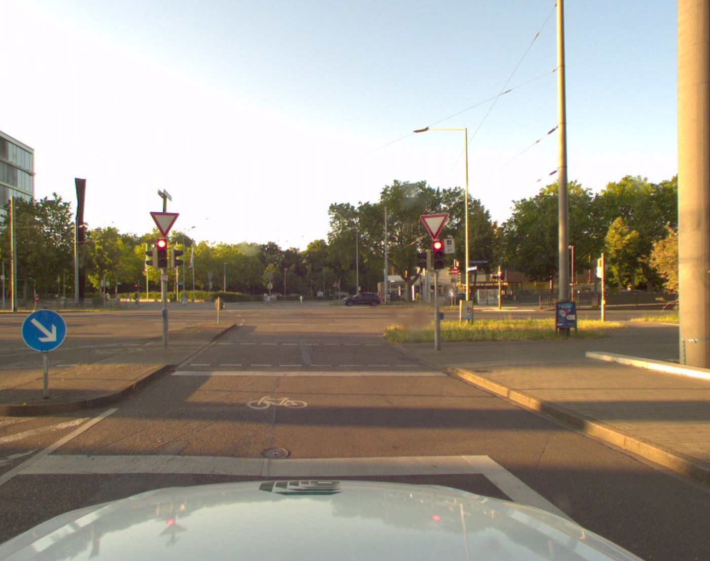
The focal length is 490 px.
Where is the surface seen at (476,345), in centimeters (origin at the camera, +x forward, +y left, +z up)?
(1539, -352, -196)

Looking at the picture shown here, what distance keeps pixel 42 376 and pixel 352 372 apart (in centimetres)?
627

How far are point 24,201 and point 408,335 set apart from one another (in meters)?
74.8

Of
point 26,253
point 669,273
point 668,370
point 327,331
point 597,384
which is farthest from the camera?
point 26,253

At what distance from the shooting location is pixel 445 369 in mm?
11096

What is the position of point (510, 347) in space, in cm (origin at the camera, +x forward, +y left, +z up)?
(1466, -429, -191)

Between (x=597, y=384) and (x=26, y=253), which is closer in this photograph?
(x=597, y=384)

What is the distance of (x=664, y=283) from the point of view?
11.4 m

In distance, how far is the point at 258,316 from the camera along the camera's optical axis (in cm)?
3036

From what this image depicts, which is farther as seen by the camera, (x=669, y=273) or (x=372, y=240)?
(x=372, y=240)

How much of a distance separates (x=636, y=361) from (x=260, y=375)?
757 centimetres

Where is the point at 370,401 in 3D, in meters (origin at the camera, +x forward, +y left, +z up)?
(7.36, -0.19, -1.78)

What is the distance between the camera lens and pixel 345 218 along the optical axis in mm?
70041

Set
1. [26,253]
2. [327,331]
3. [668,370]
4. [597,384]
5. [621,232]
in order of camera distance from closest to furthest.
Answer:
[597,384]
[668,370]
[327,331]
[621,232]
[26,253]

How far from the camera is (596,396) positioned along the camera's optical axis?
732cm

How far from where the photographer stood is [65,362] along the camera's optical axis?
1116cm

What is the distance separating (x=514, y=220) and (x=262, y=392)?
6947cm

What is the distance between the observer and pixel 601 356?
38.7 feet

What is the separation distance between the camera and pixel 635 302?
38.9 metres

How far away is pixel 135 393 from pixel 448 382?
215 inches

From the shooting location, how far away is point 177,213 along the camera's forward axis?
13.8 metres

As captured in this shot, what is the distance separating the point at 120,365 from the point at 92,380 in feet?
5.92

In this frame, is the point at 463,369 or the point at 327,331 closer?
the point at 463,369
